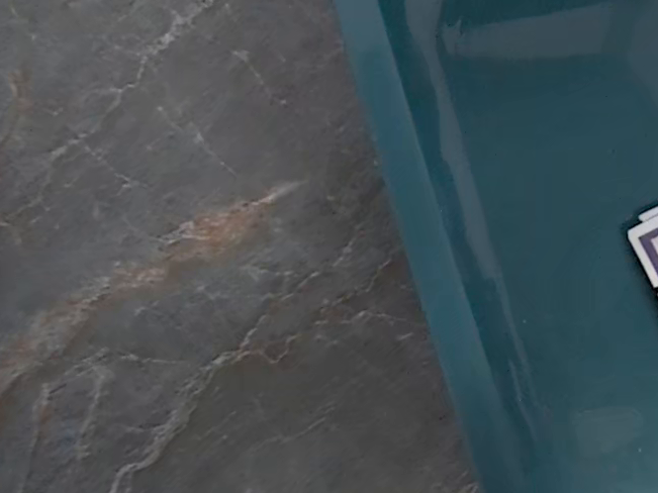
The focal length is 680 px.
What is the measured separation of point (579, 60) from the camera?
0.185m

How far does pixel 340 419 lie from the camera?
18.5 centimetres

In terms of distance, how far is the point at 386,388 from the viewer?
0.186 metres

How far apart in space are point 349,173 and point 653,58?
90mm

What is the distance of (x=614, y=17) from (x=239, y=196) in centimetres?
11.3

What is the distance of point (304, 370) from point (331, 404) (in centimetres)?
1.1

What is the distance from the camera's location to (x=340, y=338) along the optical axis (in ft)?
0.624

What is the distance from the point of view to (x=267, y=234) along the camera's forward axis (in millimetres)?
198

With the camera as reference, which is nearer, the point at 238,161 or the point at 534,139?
the point at 534,139

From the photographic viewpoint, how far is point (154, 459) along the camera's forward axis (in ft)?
0.618

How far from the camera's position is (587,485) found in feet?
0.534

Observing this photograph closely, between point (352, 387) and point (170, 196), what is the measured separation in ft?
0.223

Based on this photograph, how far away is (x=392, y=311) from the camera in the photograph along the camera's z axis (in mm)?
190

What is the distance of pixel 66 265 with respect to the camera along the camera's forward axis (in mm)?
202

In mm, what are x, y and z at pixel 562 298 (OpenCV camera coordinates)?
(62, 12, 173)

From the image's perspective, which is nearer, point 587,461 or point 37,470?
point 587,461

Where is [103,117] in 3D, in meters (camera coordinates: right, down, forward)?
(-0.056, -0.030, 0.210)

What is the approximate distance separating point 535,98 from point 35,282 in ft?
0.452

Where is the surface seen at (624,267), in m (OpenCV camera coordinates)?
(0.079, 0.004, 0.172)

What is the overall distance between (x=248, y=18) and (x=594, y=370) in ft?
0.434
